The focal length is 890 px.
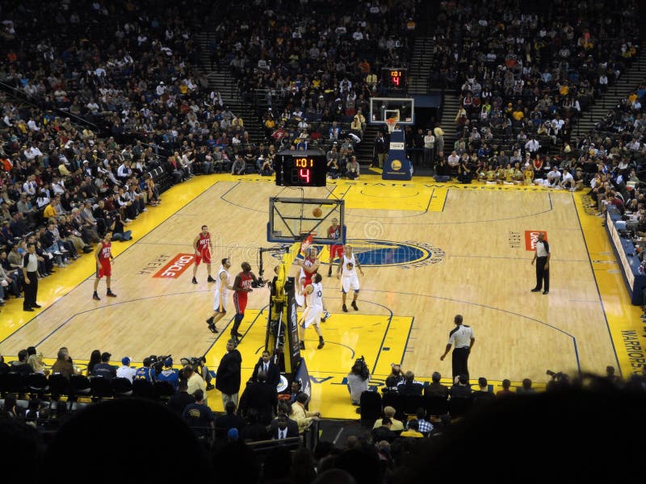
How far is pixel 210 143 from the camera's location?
35.2 meters

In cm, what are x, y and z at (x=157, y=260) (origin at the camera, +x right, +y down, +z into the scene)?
(-419, 48, 2248)

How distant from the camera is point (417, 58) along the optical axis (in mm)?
41344

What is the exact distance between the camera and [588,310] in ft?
61.4

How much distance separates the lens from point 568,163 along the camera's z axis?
3250cm

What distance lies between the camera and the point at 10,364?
48.0ft

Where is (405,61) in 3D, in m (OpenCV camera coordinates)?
(3.81, -8.32, 40.88)

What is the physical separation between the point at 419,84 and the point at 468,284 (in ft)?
69.5

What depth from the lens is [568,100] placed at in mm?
36188

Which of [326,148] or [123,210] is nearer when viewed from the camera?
[123,210]

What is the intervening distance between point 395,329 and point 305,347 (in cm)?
197

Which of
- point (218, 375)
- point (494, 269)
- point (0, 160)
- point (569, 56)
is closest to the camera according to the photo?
point (218, 375)

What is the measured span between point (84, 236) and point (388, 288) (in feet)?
28.5

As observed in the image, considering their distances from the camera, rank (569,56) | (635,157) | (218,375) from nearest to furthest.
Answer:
(218,375) → (635,157) → (569,56)

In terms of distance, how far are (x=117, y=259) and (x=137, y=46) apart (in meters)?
20.5

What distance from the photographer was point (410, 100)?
33.7m

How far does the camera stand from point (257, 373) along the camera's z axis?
1293cm

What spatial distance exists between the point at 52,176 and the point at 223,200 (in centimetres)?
590

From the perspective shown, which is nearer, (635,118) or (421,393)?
(421,393)

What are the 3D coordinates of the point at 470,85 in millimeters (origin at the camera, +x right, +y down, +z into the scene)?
(6339, -6721, 38156)

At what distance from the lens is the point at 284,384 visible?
13828 millimetres

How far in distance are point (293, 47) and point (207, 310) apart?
981 inches

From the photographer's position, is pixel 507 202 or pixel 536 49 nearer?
pixel 507 202
